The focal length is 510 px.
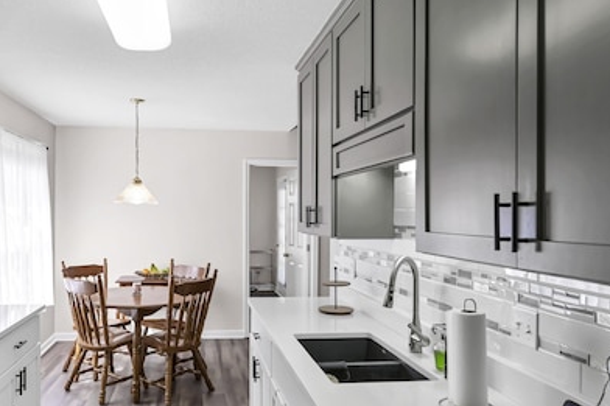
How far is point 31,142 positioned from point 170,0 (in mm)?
2887

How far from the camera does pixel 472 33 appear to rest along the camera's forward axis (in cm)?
127

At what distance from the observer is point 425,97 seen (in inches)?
59.4

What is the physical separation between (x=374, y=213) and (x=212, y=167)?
3395 millimetres

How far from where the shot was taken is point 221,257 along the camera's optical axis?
5.54m

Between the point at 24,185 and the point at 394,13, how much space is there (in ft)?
12.2

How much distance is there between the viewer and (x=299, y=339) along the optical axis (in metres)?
2.25

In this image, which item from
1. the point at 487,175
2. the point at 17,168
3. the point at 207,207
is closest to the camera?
the point at 487,175

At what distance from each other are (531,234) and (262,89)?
3.01 m

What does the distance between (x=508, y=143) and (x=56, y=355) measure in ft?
15.8

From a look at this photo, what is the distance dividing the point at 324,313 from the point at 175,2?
5.59 feet

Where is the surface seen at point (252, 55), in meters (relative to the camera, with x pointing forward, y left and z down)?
(3.02, 0.32, -0.86)

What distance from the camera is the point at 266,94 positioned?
3966 millimetres

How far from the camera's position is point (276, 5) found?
2326 millimetres

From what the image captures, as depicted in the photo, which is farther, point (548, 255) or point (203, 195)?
point (203, 195)

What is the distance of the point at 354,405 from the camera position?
1450 millimetres

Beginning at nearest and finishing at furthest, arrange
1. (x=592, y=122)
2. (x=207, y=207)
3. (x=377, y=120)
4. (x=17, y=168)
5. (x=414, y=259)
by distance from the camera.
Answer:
1. (x=592, y=122)
2. (x=377, y=120)
3. (x=414, y=259)
4. (x=17, y=168)
5. (x=207, y=207)

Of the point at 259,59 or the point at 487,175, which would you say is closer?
the point at 487,175

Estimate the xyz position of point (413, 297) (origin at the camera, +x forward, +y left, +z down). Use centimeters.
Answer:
(213, -43, 39)

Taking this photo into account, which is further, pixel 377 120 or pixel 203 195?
pixel 203 195

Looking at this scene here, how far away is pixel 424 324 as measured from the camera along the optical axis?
2.13 metres

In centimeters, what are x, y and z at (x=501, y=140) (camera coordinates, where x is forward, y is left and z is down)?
(114, -41, -13)

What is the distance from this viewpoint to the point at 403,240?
2385 mm
